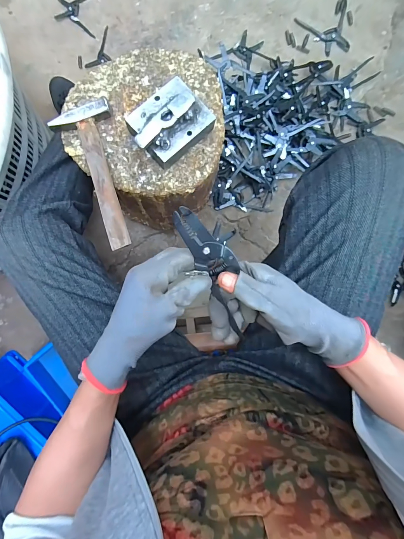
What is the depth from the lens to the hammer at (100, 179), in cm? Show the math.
Opposite edges: (62, 112), (130, 244)
Physical size parallel to the image plane ≈ 20.8 cm
Apparent size = √((130 − 62)² + (244 − 112)²) = 148 px
Focal length ≈ 280 px
Distance from the camera = focal length × physical size / apparent size = 280 × 20.8 / 148 = 39.4 cm
